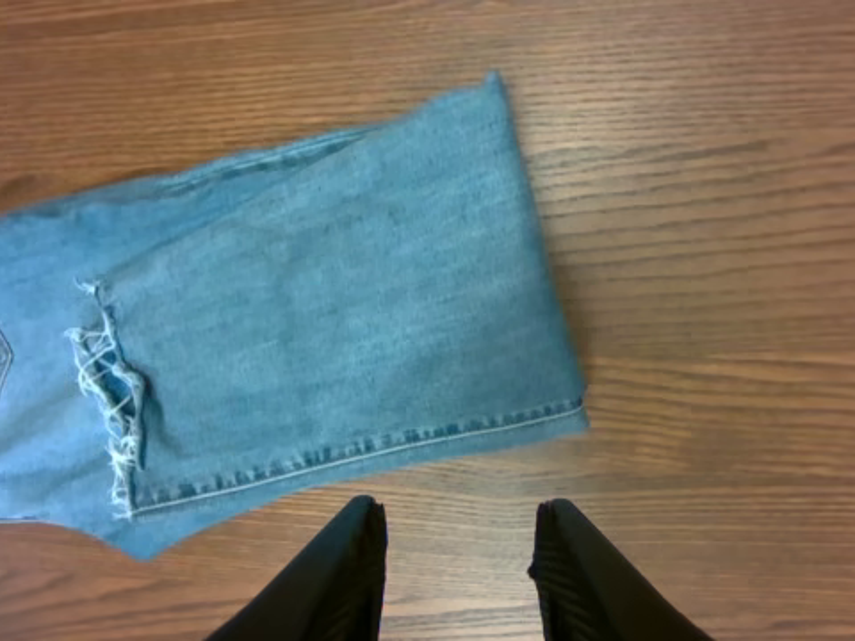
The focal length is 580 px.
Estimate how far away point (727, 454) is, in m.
0.340
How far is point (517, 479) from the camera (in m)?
0.360
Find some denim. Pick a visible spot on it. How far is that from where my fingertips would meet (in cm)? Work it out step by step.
Where the fingertips would meet: at (456, 530), depth: about 9.5 cm
Denim: at (252, 328), depth: about 34.9 cm
Forward = object depth - fingertip depth = 34.9 - 9.5 = 25.4 cm
Right of the fingertips: about -12.4 cm
Down from the fingertips: about -2.9 cm
Total distance = sqrt(forward^2 + right^2 + down^2) = sqrt(25.4^2 + (-12.4)^2 + (-2.9)^2) = 28.4 cm
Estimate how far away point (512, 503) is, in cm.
36.3
